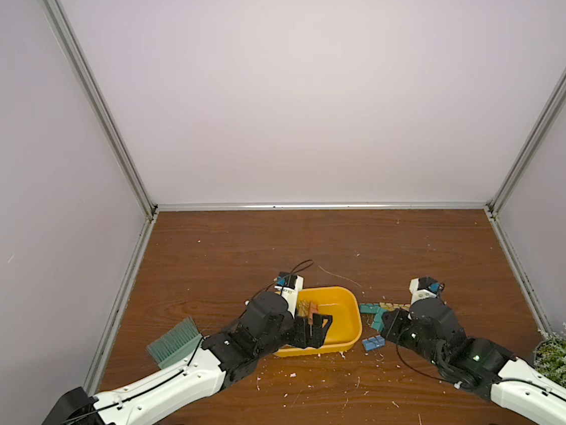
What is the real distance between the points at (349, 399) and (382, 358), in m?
0.130
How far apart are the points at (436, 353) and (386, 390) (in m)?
0.324
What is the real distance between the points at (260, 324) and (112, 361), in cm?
53.3
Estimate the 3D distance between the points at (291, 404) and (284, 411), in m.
0.021
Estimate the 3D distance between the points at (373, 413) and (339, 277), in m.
0.375
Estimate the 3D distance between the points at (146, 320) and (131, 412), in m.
0.572
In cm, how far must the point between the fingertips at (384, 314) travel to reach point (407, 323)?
10.7
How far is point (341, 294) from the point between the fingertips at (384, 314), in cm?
15.3
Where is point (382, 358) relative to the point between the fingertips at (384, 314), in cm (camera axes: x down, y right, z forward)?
12.6, 1.7, 9.0
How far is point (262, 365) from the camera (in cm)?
89.5
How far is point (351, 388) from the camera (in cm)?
85.3
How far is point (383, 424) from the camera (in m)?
0.808
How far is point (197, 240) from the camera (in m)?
1.156
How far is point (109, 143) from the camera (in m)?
1.043
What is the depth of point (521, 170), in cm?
111.9
